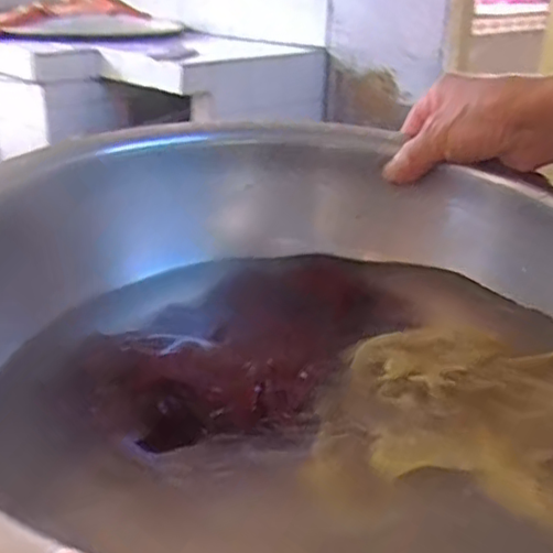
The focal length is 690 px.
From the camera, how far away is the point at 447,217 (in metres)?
0.458

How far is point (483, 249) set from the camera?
1.475 feet

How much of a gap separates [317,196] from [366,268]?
0.197 feet

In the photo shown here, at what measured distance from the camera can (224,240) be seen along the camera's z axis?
47.4 centimetres

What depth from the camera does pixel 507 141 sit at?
41.5 cm

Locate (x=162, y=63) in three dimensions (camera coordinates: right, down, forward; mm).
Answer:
(-335, -626, 2015)

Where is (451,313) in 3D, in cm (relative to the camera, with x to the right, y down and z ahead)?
(10.7, 2.3, 42.6)

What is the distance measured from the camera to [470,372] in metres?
0.358

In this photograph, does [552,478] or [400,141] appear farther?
[400,141]

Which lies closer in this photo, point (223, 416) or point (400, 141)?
point (223, 416)

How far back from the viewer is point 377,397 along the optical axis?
0.342 m

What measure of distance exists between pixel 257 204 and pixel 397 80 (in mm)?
2028

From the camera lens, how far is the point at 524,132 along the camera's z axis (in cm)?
39.9

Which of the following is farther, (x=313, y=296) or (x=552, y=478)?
(x=313, y=296)

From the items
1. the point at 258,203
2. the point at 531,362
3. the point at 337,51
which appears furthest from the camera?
the point at 337,51

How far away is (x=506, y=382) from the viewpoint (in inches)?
13.75

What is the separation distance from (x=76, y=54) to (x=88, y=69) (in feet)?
0.217

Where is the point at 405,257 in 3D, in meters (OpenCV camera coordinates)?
(0.089, -0.013, 0.477)

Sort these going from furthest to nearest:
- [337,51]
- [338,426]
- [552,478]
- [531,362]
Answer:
[337,51]
[531,362]
[338,426]
[552,478]

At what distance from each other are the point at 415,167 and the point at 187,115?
6.062 ft

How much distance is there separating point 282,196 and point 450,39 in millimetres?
2015

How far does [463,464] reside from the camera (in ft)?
0.978

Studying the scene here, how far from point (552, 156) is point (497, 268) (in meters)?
0.077
